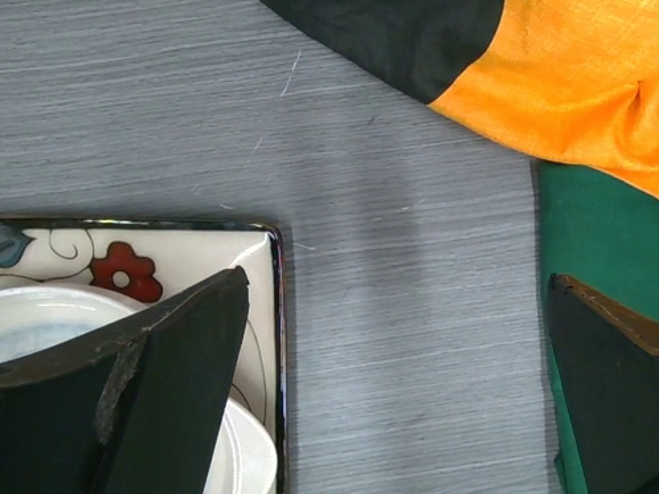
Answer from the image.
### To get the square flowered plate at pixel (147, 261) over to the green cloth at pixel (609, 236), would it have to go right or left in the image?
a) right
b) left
a

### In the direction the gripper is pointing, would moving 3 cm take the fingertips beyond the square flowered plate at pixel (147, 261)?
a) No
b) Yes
a

